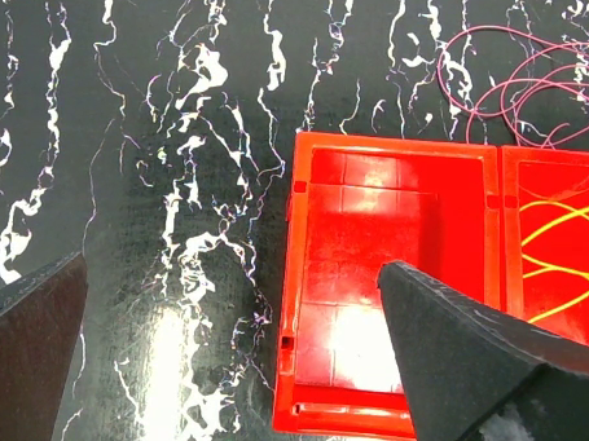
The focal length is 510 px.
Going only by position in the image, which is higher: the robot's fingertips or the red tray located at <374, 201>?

The red tray located at <374, 201>.

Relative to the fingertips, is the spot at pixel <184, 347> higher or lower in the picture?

Lower.

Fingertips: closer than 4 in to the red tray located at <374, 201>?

Nope.

